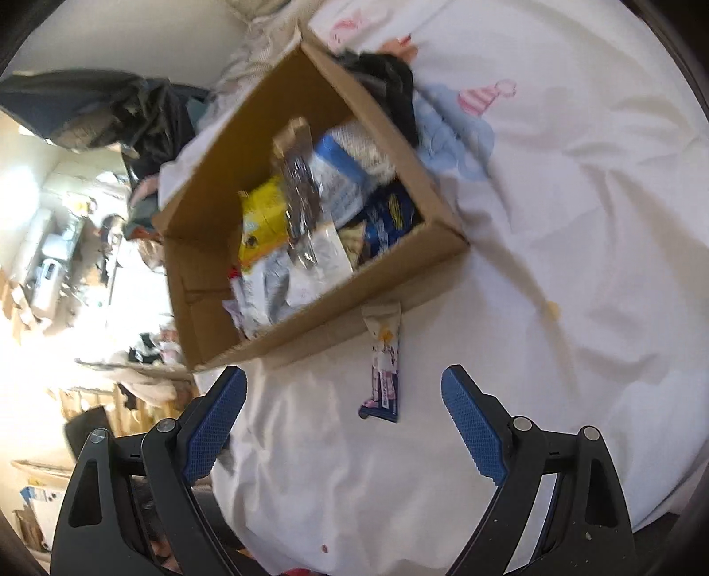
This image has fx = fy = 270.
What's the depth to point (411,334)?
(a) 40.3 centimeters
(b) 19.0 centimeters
b
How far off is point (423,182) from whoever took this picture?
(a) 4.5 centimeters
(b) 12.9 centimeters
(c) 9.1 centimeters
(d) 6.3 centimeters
b
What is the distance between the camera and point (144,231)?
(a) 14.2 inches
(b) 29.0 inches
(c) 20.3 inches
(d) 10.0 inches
c
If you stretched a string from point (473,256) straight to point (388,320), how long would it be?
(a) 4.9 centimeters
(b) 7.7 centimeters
b
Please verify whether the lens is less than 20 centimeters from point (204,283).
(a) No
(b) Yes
a
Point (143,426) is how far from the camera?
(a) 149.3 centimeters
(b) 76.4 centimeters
a
